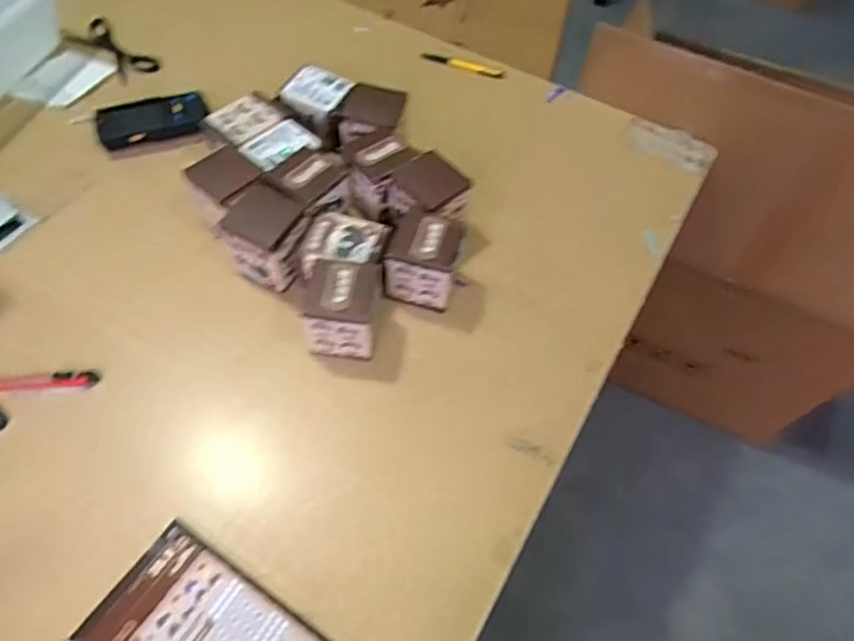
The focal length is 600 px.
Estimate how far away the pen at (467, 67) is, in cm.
96.9
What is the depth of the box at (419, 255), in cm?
69.8
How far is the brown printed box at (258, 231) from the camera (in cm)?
70.3
